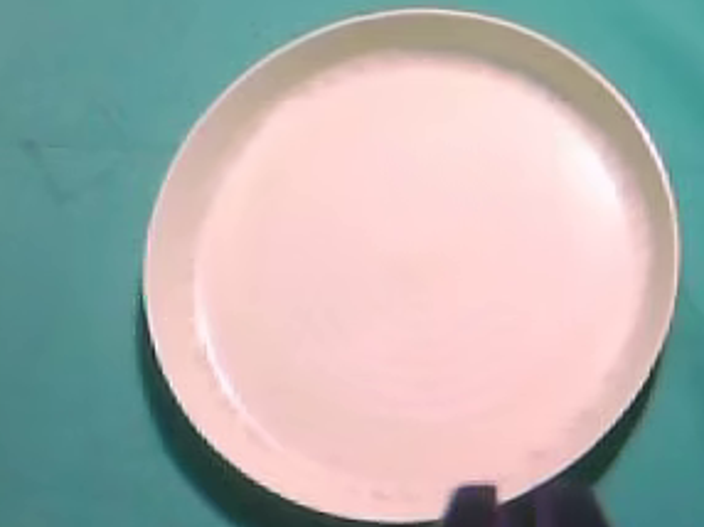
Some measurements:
> What's the camera depth reading for point (131, 444)?
0.457m
> what depth is point (323, 387) at
0.447m
> Tell me the distance between the camera and point (286, 412).
0.445m
> Find the distance between point (365, 281) and the camera.
0.459m
> I'd like the distance from the camera to point (296, 112).
0.486m
> Depth reading at point (614, 385)?
0.416m
> Say whether point (500, 279) is located less than 0.2m from the camera that shot this.
nope
